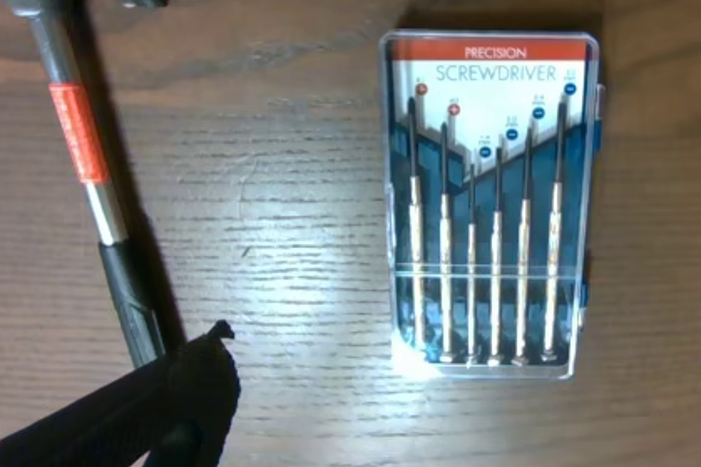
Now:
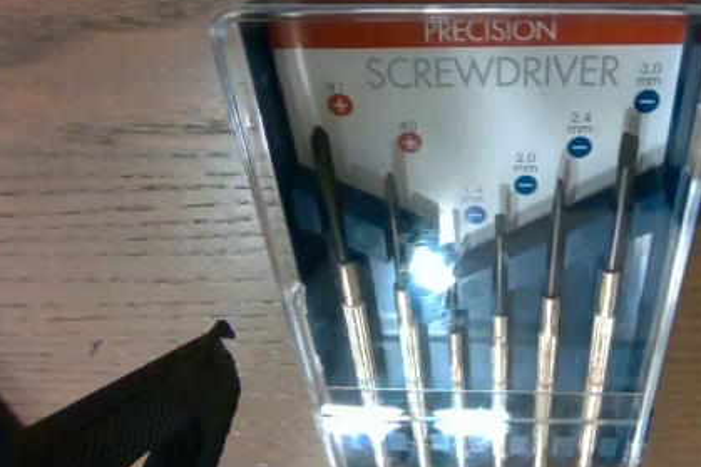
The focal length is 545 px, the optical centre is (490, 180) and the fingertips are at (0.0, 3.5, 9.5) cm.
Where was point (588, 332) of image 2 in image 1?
[547, 224]
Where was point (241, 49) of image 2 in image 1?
[383, 57]
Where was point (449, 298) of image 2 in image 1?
[470, 201]
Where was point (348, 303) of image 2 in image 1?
[414, 203]
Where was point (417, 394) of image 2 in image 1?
[446, 267]
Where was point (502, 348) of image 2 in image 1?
[499, 234]
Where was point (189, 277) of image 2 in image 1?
[315, 198]
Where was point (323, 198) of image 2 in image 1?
[409, 135]
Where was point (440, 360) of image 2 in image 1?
[462, 243]
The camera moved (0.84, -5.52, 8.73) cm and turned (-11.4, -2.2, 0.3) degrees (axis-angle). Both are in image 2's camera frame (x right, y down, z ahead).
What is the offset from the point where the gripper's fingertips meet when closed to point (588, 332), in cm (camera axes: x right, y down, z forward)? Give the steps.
Same point in image 1: (547, 224)
Lens distortion: small
With the camera's turn undone = (547, 224) rotated by (11.4, 2.2, -0.3) degrees = (569, 115)
Shift in y = 115 − 332 = -217 px
Pixels from centre = 115 − 180 = -65 px
Depth = (focal length × move down − pixels from centre × move ahead) / shift = (545 × (-5.52) − (-65) × 8.73) / (-217) = (-3008.4 − (-567.45)) / (-217) = -2440.95 / (-217) = 11.2 cm
Right of the camera = (x − centre x) × depth / focal length = (588 − 490) × 11.2 / 545 = 2.0 cm
Down from the camera = (y − centre y) × depth / focal length = (332 − 180) × 11.2 / 545 = 3.1 cm
Offset = (right, down, depth) − fingertips = (2.0, 3.1, 11.2) − (0.0, 3.5, 9.5) = (2.0, -0.4, 1.7) cm
Between the fingers? no
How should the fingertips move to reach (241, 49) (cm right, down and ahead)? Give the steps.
Same point in image 1: (383, 57)
Lens distortion: small
With the camera's turn undone = (383, 57) rotated by (11.4, 2.2, -0.3) degrees = (397, -62)
Shift in x = 397 − 241 = 156 px
Pixels from centre = 397 − 490 = -93 px
Depth = (focal length × move right − pixels from centre × move ahead) / shift = (545 × 0.84 − (-93) × 8.73) / 156 = (457.8 − (-811.89)) / 156 = 1269.69 / 156 = 8.1 cm
Right of the camera = (x − centre x) × depth / focal length = (241 − 490) × 8.1 / 545 = -3.7 cm
Down from the camera = (y − centre y) × depth / focal length = (49 − 180) × 8.1 / 545 = -1.9 cm
Offset = (right, down, depth) − fingertips = (-3.7, -1.9, 8.1) − (0.0, 3.5, 9.5) = (-3.7, -5.4, -1.4) cm
Between the fingers? no
